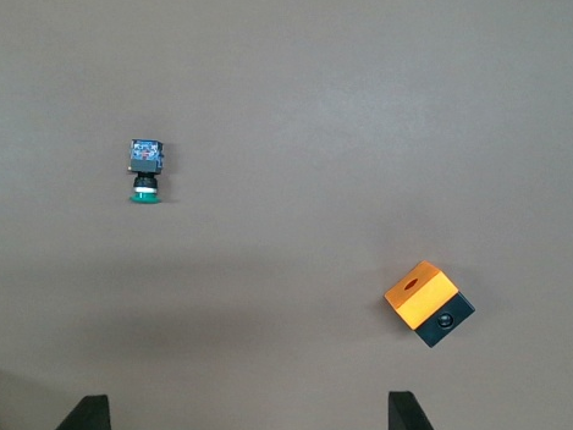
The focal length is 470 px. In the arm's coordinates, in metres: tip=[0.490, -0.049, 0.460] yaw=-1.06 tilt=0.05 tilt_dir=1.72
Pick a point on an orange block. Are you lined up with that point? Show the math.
Orange block: at (428, 304)
Going straight down, the gripper lands at: (285, 238)
Error right in the image ≈ 0.170 m
Error up in the image ≈ -0.073 m
Image right, in the arm's axes = (cos(yaw), sin(yaw)) = (cos(-1.06), sin(-1.06)) = (0.489, -0.872)
Image up, in the arm's axes = (-sin(yaw), cos(yaw)) = (0.872, 0.489)
Move = error right × image right + error up × image up = 0.170 × (0.489, -0.872) + (-0.073) × (0.872, 0.489) = (0.019, -0.184) m
Goal = tip + move = (0.490, -0.049) + (0.019, -0.184) = (0.509, -0.233) m
Length of the move = √(0.019² + (-0.184)²) = 0.185 m
Lined up (within 0.02 m)? 0.185 ≥ 0.02, so no
